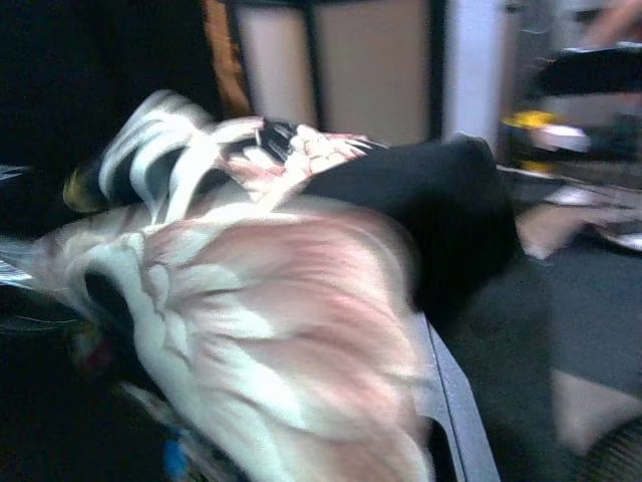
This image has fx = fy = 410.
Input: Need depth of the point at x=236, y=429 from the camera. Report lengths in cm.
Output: Around 6.3 cm.
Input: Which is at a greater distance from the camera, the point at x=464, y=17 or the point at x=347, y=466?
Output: Probably the point at x=464, y=17.
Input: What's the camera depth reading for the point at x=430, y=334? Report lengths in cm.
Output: Somewhere near 7.8 cm.
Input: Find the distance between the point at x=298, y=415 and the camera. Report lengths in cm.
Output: It's roughly 6.2 cm from the lens.
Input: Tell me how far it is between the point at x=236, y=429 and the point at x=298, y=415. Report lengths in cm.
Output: I'd say 1.0 cm.
